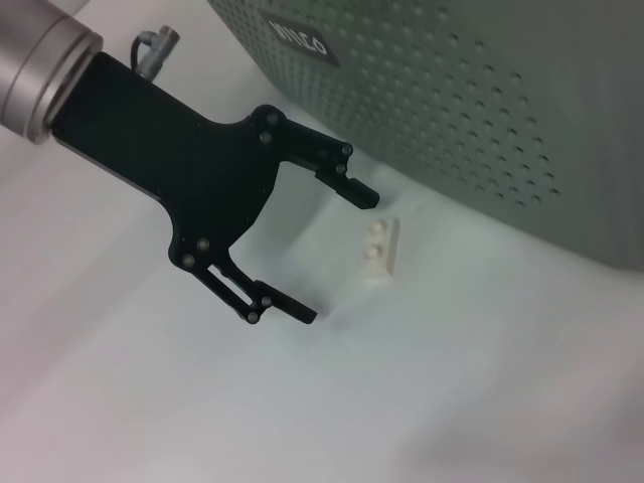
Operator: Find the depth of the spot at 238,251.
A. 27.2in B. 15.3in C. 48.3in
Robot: B. 15.3in
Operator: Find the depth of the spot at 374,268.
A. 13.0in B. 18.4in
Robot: A. 13.0in
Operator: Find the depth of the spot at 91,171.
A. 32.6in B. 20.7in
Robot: B. 20.7in
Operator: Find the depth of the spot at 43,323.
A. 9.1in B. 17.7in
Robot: B. 17.7in
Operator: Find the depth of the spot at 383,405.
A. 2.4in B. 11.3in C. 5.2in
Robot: B. 11.3in
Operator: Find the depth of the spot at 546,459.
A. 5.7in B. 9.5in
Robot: B. 9.5in
